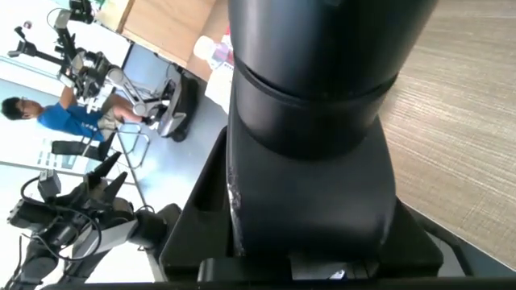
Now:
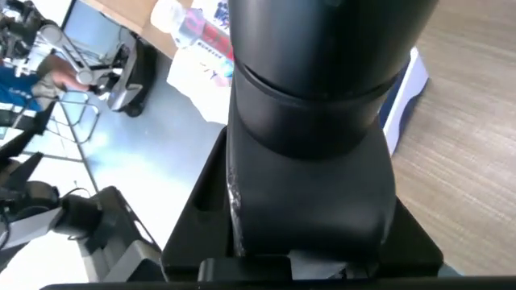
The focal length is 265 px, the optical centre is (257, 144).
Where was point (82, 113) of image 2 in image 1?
[135, 142]
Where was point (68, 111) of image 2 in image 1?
[124, 141]
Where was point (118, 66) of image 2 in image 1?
[166, 98]
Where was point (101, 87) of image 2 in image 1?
[152, 117]
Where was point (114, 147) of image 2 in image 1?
[163, 169]
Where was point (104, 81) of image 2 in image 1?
[154, 112]
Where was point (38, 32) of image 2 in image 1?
[106, 75]
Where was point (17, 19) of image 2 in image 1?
[91, 67]
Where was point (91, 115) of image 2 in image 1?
[143, 143]
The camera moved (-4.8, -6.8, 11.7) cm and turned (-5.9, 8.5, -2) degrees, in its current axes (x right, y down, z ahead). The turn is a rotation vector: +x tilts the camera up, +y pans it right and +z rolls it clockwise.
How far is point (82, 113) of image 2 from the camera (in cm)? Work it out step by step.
In image 1: (135, 142)
Lens distortion: small
Corrected for the turn = (135, 142) rotated by (5.9, -8.5, 2) degrees = (83, 108)
Disparity in y = 108 - 113 = -5 px, too small to triangulate
Depth ≈ 296.3 cm
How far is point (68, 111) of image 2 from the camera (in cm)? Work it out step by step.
In image 1: (124, 141)
Lens distortion: small
Corrected for the turn = (124, 141) rotated by (5.9, -8.5, 2) degrees = (70, 106)
Disparity in y = 106 - 111 = -5 px, too small to triangulate
Depth ≈ 319.9 cm
